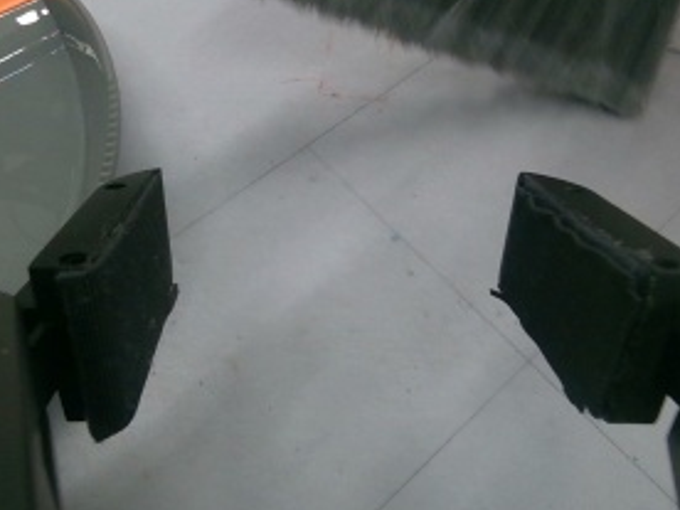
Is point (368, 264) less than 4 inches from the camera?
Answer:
No
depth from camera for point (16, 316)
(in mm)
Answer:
72 millimetres
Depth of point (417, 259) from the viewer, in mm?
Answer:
158 millimetres
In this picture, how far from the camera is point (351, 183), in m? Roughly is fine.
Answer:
0.17 metres
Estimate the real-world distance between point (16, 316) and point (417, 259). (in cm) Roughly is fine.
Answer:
11 centimetres
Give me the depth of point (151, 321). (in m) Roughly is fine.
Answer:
0.10 metres
